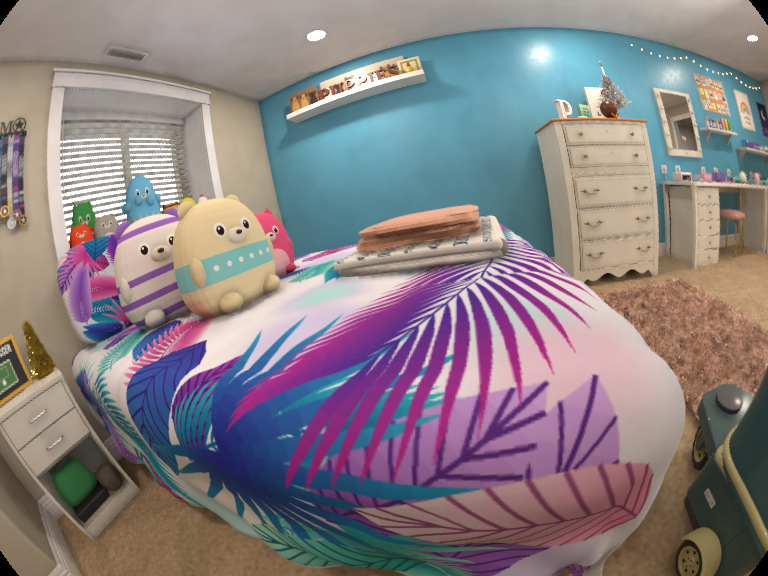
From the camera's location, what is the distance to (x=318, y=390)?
0.312 m

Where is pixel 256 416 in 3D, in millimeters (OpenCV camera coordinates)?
(-156, 157, 294)

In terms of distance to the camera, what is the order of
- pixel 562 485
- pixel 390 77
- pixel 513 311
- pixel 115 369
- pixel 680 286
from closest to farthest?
pixel 562 485, pixel 513 311, pixel 115 369, pixel 680 286, pixel 390 77

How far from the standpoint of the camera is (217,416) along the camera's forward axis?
0.311m

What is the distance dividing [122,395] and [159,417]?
224 mm

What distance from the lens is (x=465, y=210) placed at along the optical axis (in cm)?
81.1

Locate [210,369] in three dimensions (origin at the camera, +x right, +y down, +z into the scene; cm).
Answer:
(-30.6, 14.4, 41.6)

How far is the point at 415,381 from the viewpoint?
0.292m

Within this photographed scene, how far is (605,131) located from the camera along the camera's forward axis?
4.398 ft

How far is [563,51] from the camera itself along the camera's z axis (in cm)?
153.4

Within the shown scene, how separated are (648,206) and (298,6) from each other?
2.883 meters

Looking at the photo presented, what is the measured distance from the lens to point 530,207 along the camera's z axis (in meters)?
2.147

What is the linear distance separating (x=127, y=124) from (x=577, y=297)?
268.2 centimetres

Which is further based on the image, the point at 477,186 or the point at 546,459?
the point at 477,186

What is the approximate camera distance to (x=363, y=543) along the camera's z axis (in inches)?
11.00

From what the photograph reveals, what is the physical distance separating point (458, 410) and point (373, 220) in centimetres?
242.5

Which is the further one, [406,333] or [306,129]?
[306,129]

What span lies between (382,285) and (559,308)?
426 millimetres

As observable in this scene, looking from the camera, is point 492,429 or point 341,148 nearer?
point 492,429

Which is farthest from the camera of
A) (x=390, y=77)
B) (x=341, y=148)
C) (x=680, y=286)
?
(x=341, y=148)

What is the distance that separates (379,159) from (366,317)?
2204 millimetres

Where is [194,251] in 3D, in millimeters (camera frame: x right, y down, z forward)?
(-524, -101, 649)

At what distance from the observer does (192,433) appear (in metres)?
0.315
